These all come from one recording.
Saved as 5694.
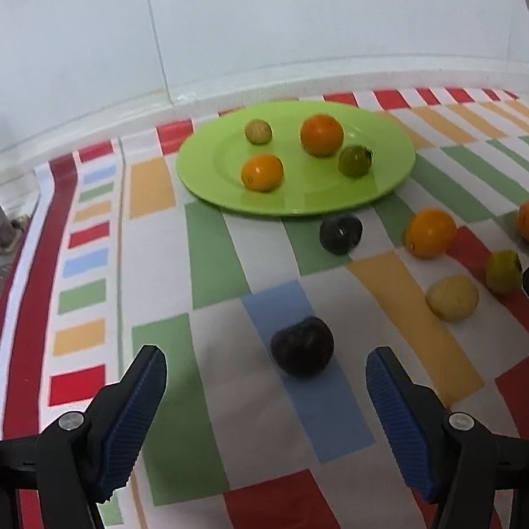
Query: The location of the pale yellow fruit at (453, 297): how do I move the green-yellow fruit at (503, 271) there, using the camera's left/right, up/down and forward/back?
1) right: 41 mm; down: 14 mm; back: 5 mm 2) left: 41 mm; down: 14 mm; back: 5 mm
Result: 2
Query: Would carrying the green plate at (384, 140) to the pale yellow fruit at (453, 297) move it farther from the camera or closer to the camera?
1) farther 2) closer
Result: 2
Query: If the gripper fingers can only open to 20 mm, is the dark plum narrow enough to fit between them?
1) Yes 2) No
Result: 2
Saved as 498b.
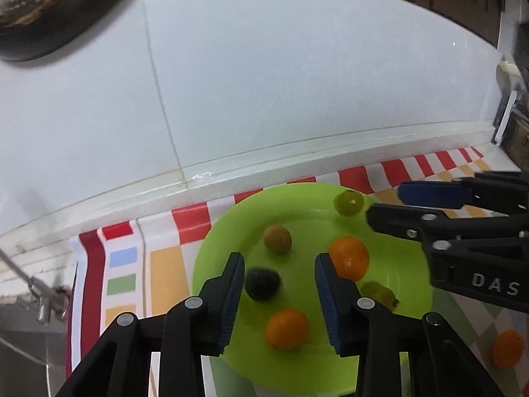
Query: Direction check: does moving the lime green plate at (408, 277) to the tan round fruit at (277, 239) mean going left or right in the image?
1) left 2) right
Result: 1
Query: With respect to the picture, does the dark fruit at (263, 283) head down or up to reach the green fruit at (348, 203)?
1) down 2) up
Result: 2
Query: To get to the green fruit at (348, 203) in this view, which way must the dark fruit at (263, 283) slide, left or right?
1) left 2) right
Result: 2
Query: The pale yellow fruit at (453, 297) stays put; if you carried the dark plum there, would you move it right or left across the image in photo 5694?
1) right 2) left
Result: 1
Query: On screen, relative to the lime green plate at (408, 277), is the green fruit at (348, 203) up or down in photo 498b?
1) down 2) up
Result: 2
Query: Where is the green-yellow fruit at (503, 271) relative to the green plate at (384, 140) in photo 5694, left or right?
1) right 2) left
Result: 1
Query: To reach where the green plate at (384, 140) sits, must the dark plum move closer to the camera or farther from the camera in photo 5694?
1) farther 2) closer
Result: 1
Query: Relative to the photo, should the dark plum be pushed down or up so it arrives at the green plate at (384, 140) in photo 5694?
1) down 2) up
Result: 2
